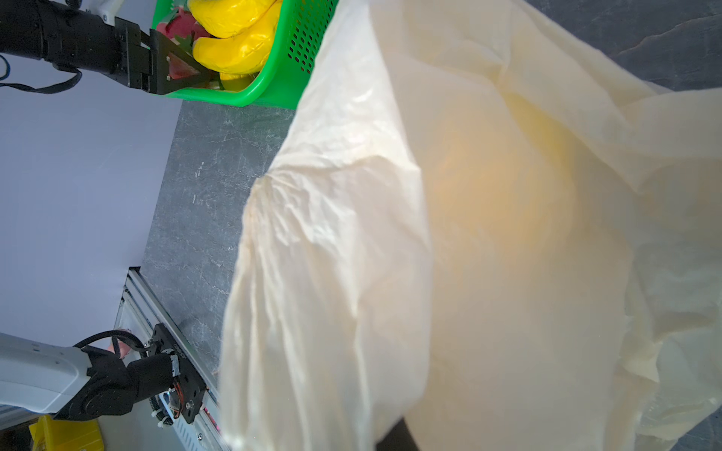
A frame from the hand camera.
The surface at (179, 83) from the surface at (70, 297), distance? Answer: 0.597 metres
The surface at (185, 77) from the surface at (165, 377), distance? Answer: 0.462 metres
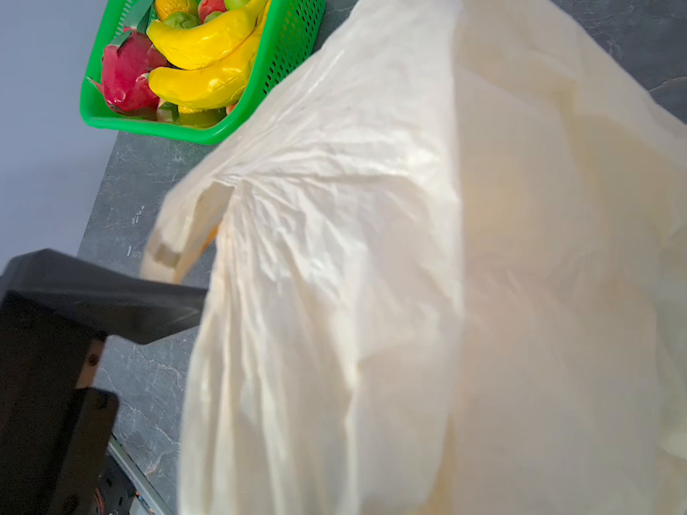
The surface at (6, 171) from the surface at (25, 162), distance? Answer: 0.028 metres
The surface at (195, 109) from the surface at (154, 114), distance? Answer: 0.155 metres
